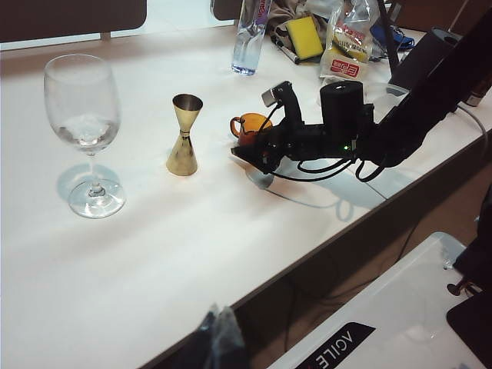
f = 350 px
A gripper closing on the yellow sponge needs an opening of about 7.2 cm.
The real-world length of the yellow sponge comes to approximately 10.2 cm.
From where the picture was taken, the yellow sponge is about 94.1 cm away.
